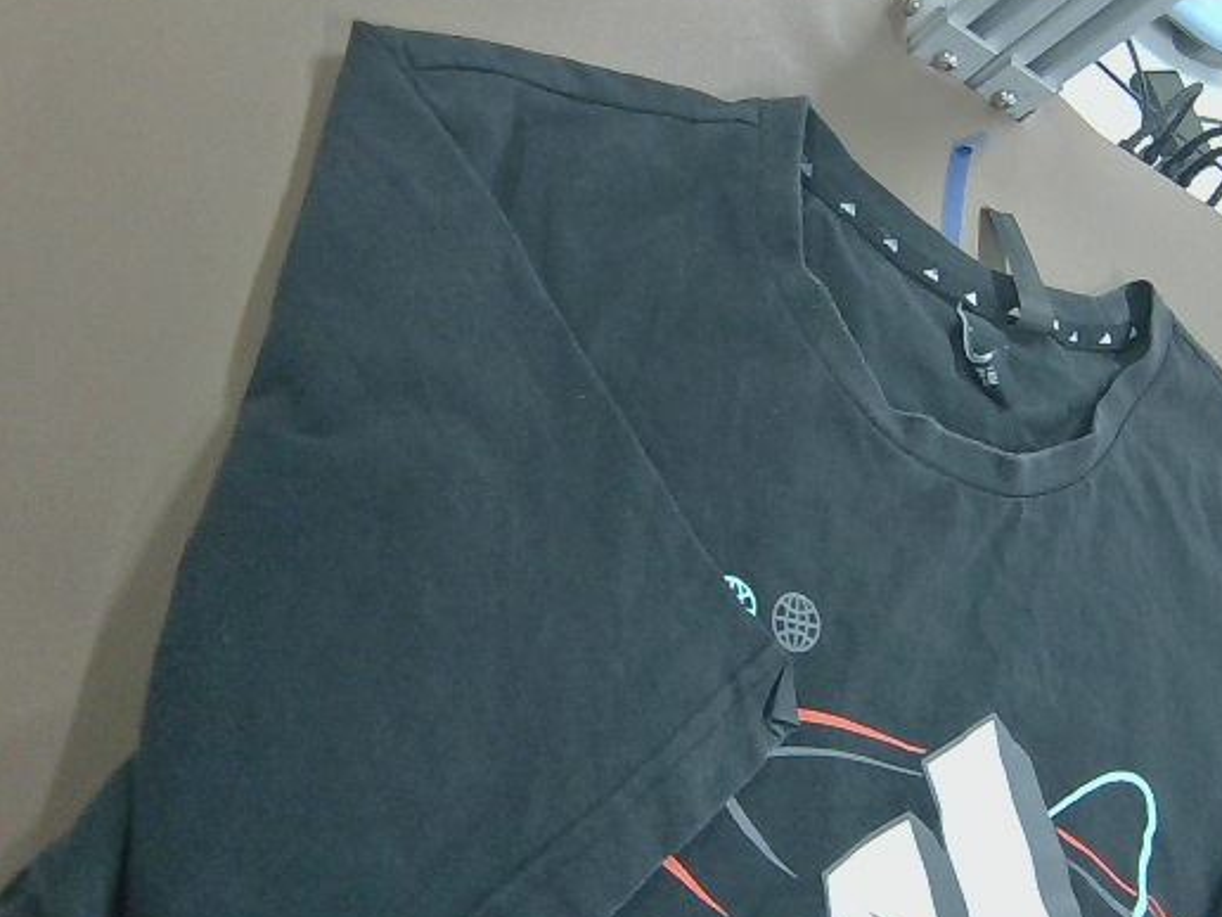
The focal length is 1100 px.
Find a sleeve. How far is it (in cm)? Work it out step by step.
Pixel: (462, 681)
Endpoints: (196, 529), (761, 761)
Size in the image = √((761 − 196)² + (761 − 529)²) = 611 px
True size ≈ 15.6 cm
Distance from the camera = focal length × true size / size in the image = 1100 × 15.6 / 611 = 28.1 cm
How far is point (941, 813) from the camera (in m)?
0.337
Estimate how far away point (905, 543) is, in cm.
35.8
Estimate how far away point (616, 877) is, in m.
0.275
